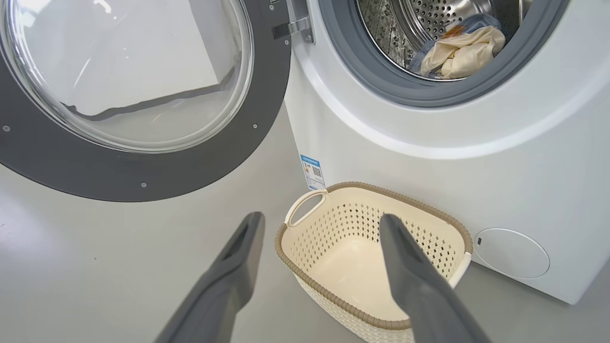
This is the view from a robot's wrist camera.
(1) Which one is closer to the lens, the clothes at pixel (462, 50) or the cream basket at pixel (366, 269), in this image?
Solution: the clothes
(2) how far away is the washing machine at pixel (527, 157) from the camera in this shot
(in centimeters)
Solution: approx. 33.1 centimeters
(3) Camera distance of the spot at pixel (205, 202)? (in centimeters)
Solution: approx. 84.8 centimeters
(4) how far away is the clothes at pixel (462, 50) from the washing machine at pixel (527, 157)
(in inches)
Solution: approx. 7.5 inches
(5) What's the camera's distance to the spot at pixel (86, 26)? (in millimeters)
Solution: approx. 323 millimeters
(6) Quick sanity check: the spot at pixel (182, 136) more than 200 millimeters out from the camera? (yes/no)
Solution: yes
